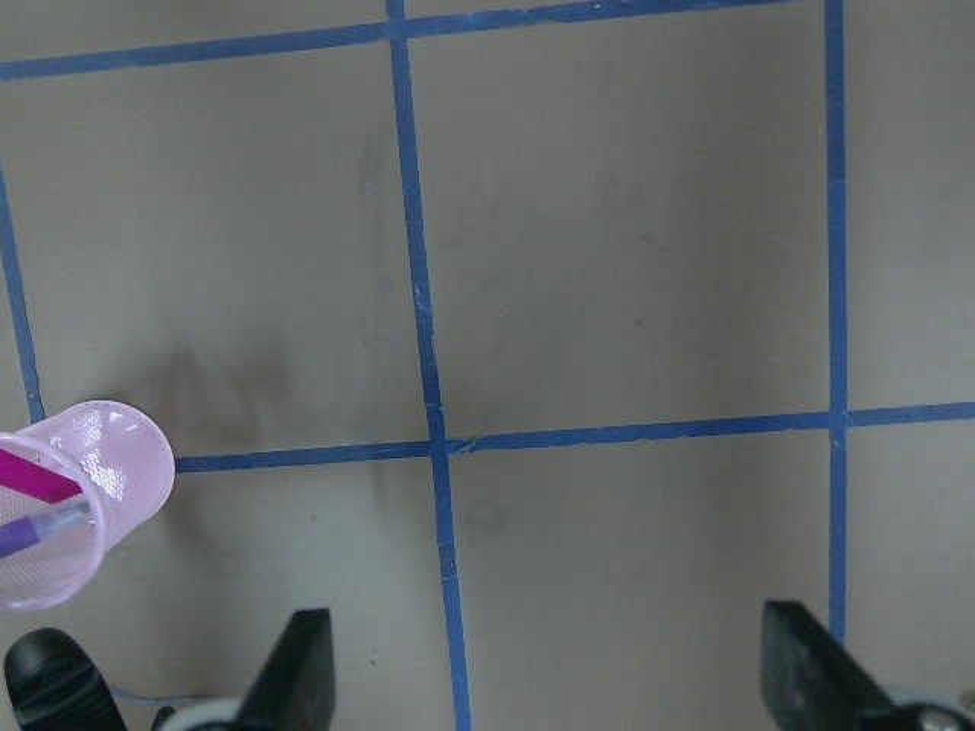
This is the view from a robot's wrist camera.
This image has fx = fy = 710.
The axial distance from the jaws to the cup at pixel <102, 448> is 21.7cm.
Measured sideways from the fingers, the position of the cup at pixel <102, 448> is 22.0cm to the left.
